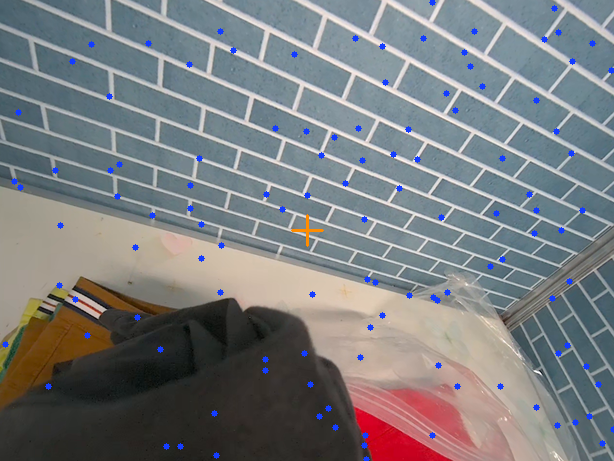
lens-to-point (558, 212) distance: 64.5 centimeters
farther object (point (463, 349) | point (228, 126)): point (463, 349)
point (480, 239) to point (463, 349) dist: 22.4 centimeters
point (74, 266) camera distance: 49.2 centimeters
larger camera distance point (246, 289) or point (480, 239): point (480, 239)
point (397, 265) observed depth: 72.8 centimeters
